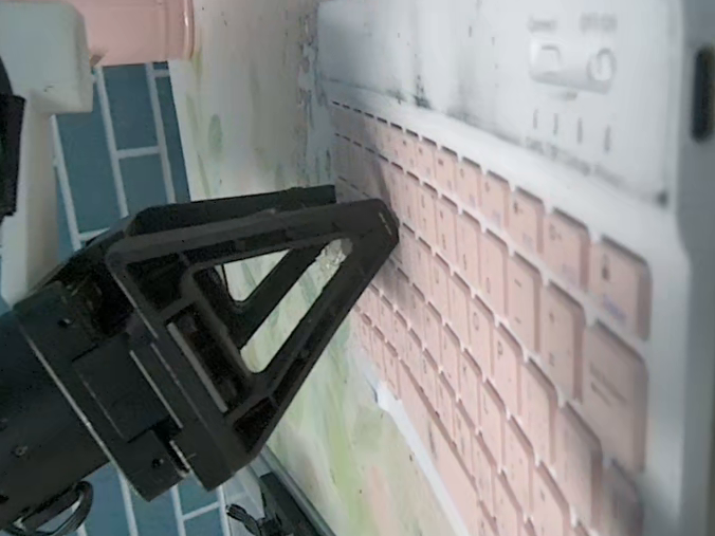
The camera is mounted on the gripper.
Q1. Which of these two is further from the camera: pixel (52, 108), pixel (470, 451)? Answer in a sentence.
A1. Out of pixel (52, 108) and pixel (470, 451), the one further from the camera is pixel (52, 108).

Q2. closer to camera: pixel (304, 495) or pixel (74, 99)? Answer in a sentence.
A2. Between pixel (304, 495) and pixel (74, 99), the one more in the foreground is pixel (74, 99).

Q3. Tell me how far into the scene pixel (115, 362) sits, measured from the camera. Answer in a sentence.
A3. Looking through the camera, pixel (115, 362) is about 20.4 centimetres away.

Q4. the depth at pixel (181, 171)? Answer in a sentence.
A4. In camera coordinates, pixel (181, 171) has a depth of 69.0 centimetres.

Q5. Find the distance between pixel (116, 421) and the camera. Answer in a sentence.
A5. The photo places pixel (116, 421) at a depth of 21.0 centimetres.

Q6. Give me the direct distance from pixel (181, 171) to pixel (470, 451). Answer in a sentence.
A6. Pixel (181, 171) and pixel (470, 451) sit about 55.6 centimetres from each other.

